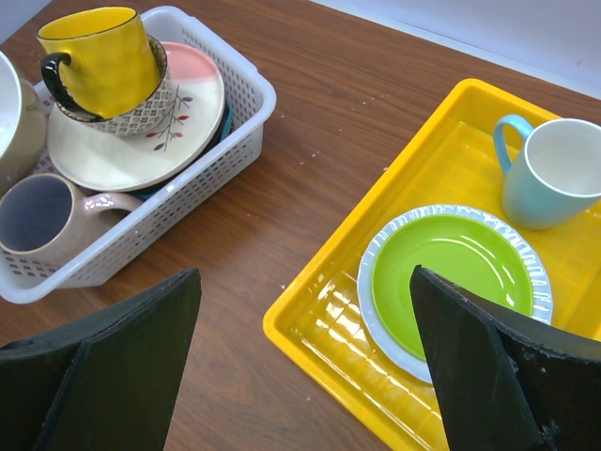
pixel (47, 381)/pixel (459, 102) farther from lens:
pixel (459, 102)
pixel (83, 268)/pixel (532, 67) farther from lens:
pixel (532, 67)
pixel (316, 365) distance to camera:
0.330 m
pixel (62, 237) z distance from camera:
0.348 m
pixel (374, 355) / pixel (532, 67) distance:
0.453 m
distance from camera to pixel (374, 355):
0.379 m
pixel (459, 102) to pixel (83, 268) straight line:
0.451 m
